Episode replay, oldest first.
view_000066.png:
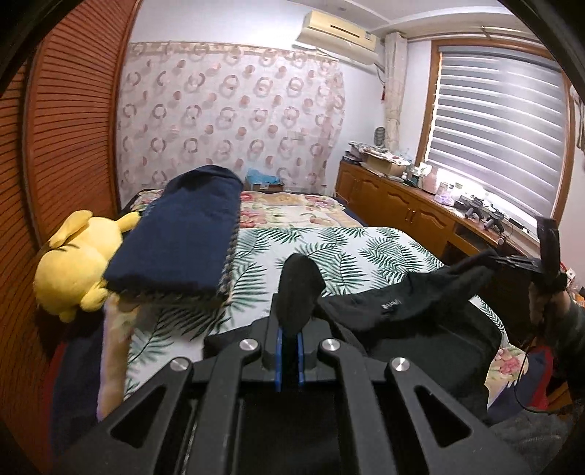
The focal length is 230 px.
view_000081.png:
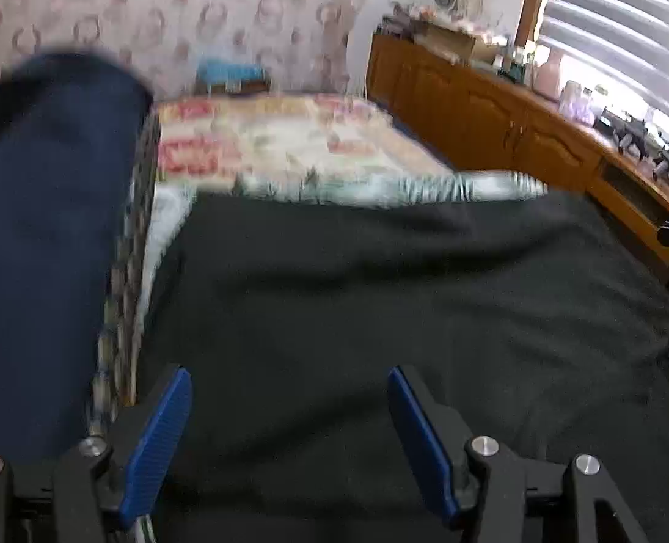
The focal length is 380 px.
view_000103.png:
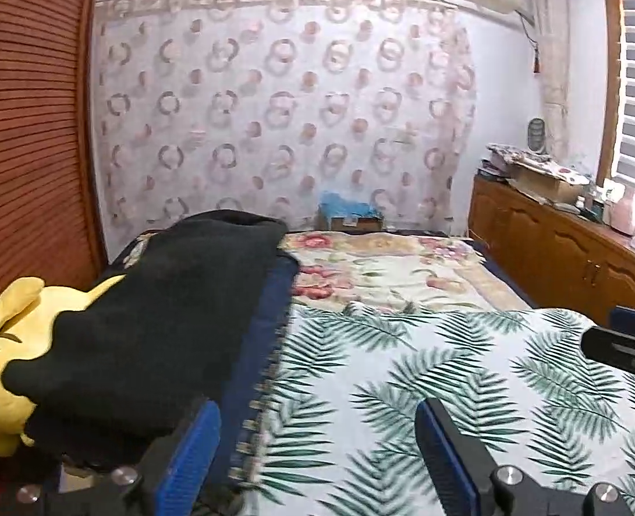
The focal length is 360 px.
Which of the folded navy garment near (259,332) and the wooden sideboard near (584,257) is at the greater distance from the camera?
The wooden sideboard.

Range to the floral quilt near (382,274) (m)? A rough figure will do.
1.2 m.

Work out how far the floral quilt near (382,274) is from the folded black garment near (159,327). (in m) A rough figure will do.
1.1 m.

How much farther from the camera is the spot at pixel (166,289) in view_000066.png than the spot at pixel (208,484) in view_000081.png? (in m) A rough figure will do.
0.1 m.

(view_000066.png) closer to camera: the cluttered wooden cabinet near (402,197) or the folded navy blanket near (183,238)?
The folded navy blanket.

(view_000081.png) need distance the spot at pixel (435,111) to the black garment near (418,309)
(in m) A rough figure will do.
1.8 m.

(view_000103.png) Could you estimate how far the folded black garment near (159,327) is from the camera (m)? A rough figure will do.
0.2 m.

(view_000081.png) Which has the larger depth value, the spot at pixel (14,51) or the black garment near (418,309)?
The spot at pixel (14,51).

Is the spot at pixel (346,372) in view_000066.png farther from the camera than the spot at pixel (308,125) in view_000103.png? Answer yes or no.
No.

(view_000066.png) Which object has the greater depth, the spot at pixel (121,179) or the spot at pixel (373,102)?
The spot at pixel (373,102).

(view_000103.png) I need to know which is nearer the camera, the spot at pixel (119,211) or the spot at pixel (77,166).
The spot at pixel (77,166).

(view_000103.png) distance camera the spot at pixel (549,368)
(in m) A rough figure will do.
0.4 m.

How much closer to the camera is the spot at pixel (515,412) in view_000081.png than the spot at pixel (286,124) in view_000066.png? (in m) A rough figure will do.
1.8 m.

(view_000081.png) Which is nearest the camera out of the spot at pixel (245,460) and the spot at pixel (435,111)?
The spot at pixel (245,460).

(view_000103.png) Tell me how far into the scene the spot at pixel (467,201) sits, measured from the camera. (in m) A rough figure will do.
2.3 m.

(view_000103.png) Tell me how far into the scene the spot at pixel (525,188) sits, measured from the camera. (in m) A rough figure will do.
1.8 m.

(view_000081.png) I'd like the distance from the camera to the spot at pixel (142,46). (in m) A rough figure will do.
1.4 m.

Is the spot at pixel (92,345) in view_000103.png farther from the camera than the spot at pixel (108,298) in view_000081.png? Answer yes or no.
Yes.

